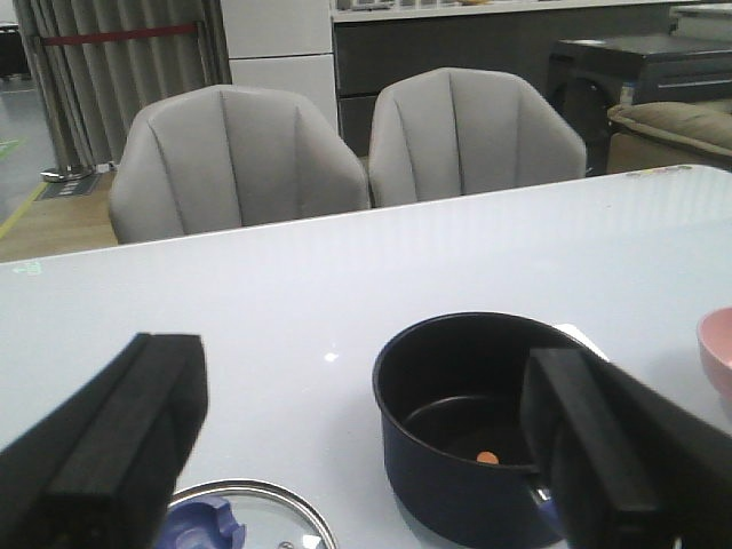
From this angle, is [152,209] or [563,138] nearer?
[152,209]

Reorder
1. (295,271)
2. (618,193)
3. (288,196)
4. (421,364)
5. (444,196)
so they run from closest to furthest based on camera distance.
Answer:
(421,364) < (295,271) < (618,193) < (288,196) < (444,196)

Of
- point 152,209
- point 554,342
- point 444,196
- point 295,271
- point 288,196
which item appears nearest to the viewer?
point 554,342

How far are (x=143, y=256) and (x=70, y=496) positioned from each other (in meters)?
0.809

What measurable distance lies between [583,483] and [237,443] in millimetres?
446

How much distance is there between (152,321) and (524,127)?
89.9cm

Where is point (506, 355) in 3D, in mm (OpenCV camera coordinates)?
(120, 92, 486)

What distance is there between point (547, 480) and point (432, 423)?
40.9cm

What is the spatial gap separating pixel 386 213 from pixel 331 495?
22.02 inches

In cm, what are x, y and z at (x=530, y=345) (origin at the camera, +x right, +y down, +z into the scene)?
(13.6, 8.1, 46.8)

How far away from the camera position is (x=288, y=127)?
1.145 metres

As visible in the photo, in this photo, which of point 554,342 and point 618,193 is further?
point 618,193

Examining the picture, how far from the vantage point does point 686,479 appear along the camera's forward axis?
71 mm

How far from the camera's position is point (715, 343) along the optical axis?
499 mm

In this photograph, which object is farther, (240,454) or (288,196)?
(288,196)

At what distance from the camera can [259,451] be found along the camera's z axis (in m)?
0.474

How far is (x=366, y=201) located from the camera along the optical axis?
1131 millimetres

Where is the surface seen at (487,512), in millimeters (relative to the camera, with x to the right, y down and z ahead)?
(76, 165, 354)

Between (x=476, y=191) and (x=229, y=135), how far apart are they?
55.9cm

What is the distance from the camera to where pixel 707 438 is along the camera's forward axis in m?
0.074

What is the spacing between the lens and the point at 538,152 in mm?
1228

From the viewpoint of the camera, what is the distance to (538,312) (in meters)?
0.643

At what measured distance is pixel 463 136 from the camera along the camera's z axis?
1266 mm
